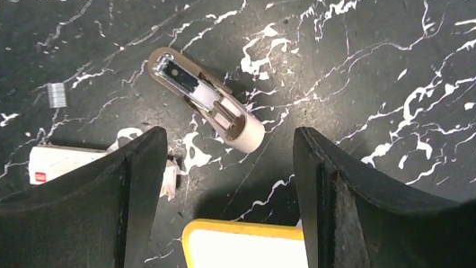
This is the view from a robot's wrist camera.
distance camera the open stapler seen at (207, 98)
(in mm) 254 mm or so.
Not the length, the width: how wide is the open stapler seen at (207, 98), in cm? 2.8 cm
